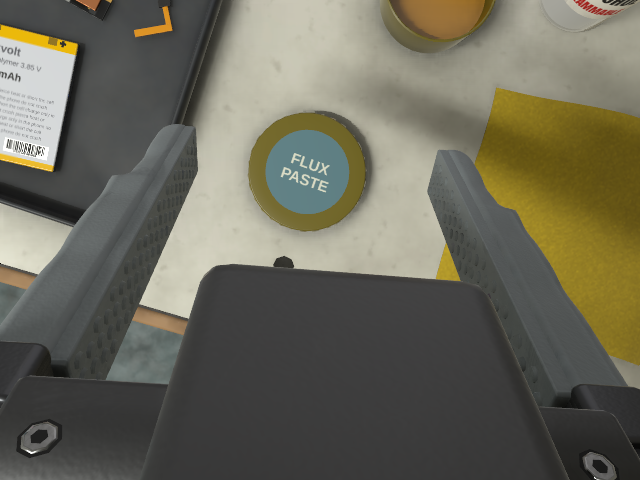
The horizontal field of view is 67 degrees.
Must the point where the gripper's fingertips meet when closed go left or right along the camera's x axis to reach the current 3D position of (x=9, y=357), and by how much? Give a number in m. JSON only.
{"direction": "left", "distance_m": 0.046}

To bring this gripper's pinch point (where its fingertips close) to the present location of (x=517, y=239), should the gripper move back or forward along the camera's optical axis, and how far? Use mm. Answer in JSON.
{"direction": "back", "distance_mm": 46}

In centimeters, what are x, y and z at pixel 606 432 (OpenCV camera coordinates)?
(3.8, 2.6, 6.4)

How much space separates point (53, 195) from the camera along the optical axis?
0.29 m

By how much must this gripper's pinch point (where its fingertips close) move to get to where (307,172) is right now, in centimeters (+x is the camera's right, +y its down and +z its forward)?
(-0.6, -1.3, 12.1)

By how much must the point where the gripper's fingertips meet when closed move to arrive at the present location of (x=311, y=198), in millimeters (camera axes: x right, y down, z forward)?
(-4, 3, 123)

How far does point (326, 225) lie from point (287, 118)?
6.7cm

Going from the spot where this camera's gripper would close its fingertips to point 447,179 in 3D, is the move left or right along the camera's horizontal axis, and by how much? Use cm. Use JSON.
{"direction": "right", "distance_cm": 4.1}

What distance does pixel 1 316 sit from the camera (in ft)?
3.42

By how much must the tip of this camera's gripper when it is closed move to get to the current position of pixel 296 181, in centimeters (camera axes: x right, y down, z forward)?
(-1.3, -0.7, 12.1)

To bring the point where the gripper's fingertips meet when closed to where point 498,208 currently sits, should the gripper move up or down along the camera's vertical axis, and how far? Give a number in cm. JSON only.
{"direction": "down", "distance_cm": 1.9}

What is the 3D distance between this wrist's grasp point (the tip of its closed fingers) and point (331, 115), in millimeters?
140

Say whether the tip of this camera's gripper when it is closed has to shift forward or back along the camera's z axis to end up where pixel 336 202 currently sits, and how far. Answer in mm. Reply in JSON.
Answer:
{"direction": "forward", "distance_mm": 124}

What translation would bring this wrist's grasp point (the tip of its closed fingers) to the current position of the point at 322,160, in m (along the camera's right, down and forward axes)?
(0.003, -0.020, 0.121)

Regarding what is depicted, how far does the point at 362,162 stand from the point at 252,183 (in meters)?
0.07

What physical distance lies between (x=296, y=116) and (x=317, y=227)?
6.7 cm

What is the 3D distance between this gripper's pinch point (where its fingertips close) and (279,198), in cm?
12.4

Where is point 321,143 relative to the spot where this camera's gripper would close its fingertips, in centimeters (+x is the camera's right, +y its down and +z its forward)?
(0.2, -3.0, 12.0)

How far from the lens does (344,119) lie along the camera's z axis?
0.976 feet

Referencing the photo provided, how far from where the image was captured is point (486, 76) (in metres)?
0.30
